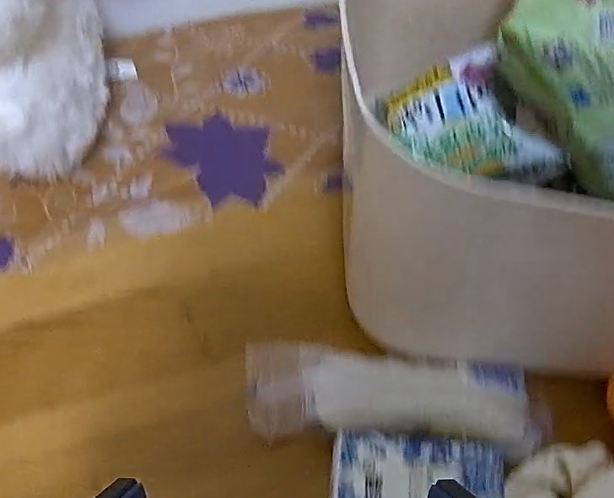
- Depth comparison between the spot at pixel (131, 12) and the spot at pixel (456, 225): which is farther? Tell me briefly.
- The spot at pixel (131, 12) is the farther one.
- How far do you reckon the spot at pixel (403, 478) is from the spot at pixel (131, 12) in centimetres? Tell me briefly.
- Roughly 36.3 centimetres in a straight line.
- What's the camera depth reading for the spot at pixel (492, 110) in centimetres? Tell me briefly.
- Approximately 26.5 centimetres.
- Could you tell me how far apart the spot at pixel (264, 321) and the spot at pixel (492, 110) really are in centimetres? Tell me briefly.
- Looks like 13.7 centimetres.
- is the spot at pixel (264, 321) nearer to camera compared to the spot at pixel (403, 478)
Write 1 for yes and 0 for no.
- 0
- Give me the range from the camera to the spot at pixel (136, 126). In centimetres, please. Tell me briefly.
- The depth is 36.5 centimetres.
